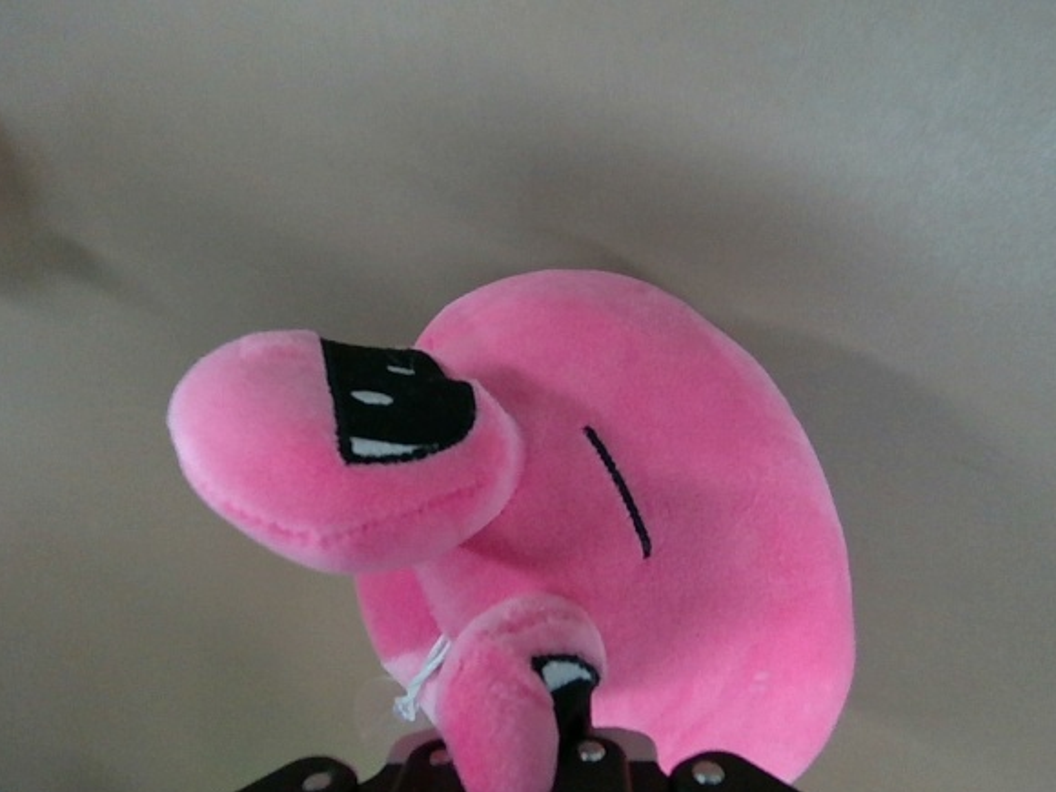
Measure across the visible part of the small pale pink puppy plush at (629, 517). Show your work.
Physical size ≈ 12.7 cm
Edge pixels: (362, 613), (813, 452)
Apparent size = √((813 - 362)² + (613 - 452)²) = 479 px
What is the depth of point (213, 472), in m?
0.123
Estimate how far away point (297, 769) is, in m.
0.110
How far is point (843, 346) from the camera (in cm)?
31.9
